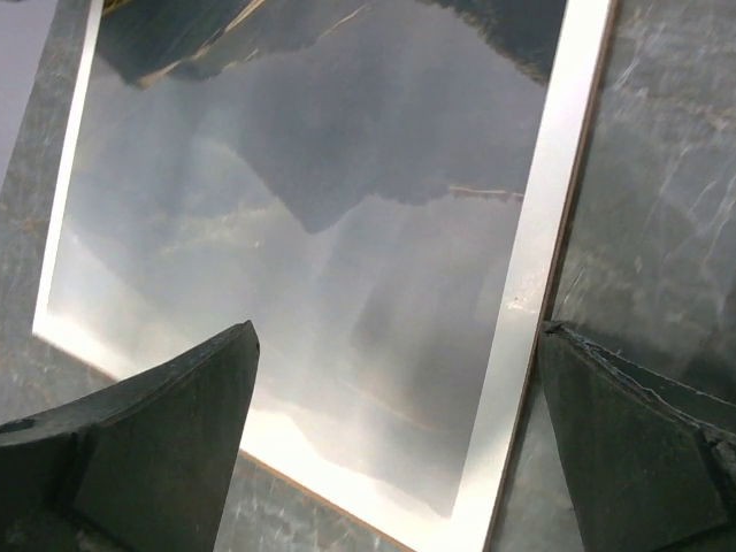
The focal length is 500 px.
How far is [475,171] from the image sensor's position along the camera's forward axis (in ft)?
0.546

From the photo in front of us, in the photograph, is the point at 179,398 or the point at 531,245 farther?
the point at 531,245

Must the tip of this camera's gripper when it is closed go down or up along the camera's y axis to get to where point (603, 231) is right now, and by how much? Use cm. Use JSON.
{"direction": "up", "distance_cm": 3.0}

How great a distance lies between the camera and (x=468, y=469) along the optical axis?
16.2 cm

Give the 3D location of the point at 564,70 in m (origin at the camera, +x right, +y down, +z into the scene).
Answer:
(0.061, -0.064, 0.151)

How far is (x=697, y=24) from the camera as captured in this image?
0.131 meters

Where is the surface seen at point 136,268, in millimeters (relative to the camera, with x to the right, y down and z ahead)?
(-122, -4, 270)

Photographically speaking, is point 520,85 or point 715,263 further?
point 520,85

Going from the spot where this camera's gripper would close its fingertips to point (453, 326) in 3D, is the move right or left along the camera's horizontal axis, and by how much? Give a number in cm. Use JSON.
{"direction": "right", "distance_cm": 2.1}

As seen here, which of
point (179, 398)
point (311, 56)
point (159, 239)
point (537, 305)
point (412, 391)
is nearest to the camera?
point (179, 398)

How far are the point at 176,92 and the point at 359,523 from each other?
221 mm

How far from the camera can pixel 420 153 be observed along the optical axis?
0.179 m

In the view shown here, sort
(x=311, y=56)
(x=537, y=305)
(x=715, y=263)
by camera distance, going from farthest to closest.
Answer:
1. (x=311, y=56)
2. (x=537, y=305)
3. (x=715, y=263)

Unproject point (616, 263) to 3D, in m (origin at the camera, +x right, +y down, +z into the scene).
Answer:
(0.073, -0.004, 0.140)

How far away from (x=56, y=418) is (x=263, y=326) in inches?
5.21

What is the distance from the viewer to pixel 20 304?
13.55 inches

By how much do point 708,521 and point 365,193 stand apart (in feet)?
0.493

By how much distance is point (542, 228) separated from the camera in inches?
6.00

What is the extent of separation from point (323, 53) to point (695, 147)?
5.66 inches

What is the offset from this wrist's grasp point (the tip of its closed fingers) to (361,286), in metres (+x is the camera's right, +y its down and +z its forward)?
(-0.011, -0.013, 0.041)

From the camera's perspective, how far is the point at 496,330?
0.159 m

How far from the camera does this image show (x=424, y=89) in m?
0.179

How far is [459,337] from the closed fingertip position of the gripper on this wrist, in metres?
0.028

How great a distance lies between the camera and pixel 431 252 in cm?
17.4

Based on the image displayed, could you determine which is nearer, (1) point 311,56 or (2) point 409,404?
(2) point 409,404

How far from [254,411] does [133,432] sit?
0.136 meters

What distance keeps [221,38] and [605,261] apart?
0.204m
